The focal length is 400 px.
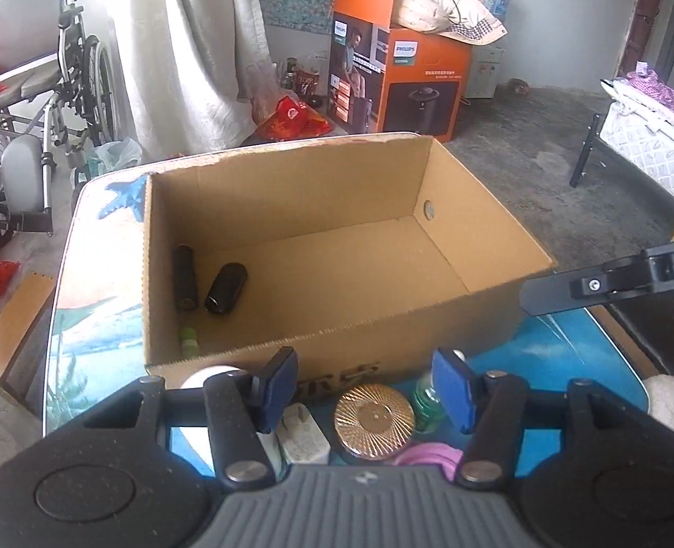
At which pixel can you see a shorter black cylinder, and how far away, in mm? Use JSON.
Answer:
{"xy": [225, 287], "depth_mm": 385}

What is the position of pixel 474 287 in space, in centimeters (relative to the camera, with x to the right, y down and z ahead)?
(14.8, 1.5, 41.1)

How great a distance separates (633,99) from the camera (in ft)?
3.617

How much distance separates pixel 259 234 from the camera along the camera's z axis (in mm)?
444

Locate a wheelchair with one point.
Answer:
[36,74]

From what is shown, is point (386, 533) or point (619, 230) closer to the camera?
point (386, 533)

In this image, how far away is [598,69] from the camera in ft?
8.681

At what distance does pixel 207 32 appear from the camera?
1.071 metres

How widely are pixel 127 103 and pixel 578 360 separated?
1.611 meters

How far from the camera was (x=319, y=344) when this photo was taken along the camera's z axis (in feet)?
0.808

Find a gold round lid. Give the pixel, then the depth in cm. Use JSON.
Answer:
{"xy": [374, 421], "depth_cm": 27.0}

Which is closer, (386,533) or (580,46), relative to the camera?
(386,533)

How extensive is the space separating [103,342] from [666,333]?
2.450 ft

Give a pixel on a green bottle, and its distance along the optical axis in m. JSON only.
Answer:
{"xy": [426, 405], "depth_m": 0.278}

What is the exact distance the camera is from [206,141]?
1346mm

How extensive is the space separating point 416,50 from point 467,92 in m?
0.994

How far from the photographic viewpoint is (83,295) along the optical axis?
0.383 m

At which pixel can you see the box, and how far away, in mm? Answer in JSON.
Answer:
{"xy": [329, 272], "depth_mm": 430}

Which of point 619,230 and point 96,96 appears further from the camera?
point 619,230

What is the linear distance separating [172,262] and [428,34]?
1.339 meters

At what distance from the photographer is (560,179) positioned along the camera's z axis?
1.571 metres

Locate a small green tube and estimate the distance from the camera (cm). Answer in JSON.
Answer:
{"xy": [189, 337], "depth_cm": 34.6}

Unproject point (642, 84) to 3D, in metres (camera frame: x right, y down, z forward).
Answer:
(1.190, -0.747, 1.084)
